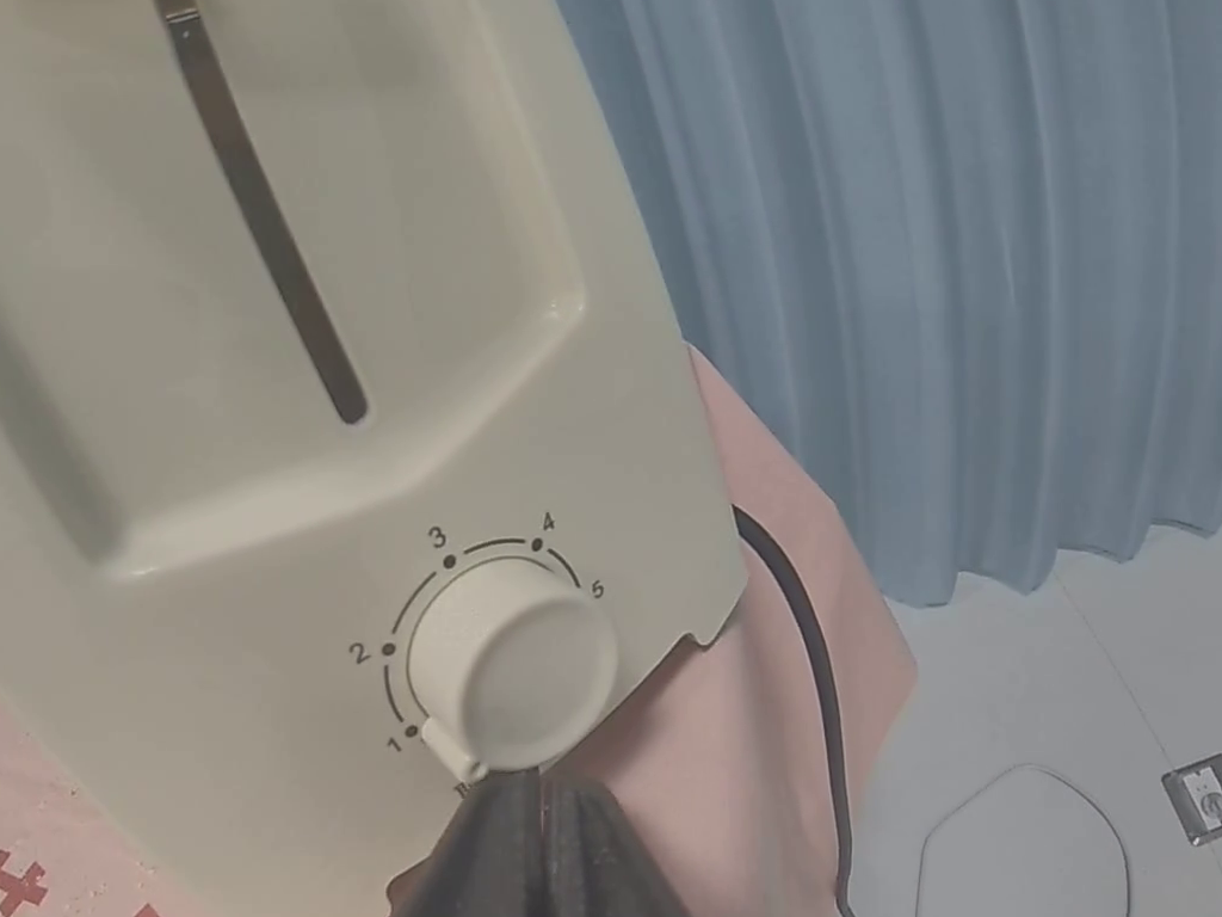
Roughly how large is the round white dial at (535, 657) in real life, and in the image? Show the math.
Actual span ≈ 3.0 cm
Endpoints: (410, 684), (616, 641)
Span in pixels = sqrt((616 - 410)^2 + (684 - 641)^2) = 210 px
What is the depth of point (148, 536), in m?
0.067
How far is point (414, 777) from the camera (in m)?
0.087
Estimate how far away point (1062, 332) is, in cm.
70.3
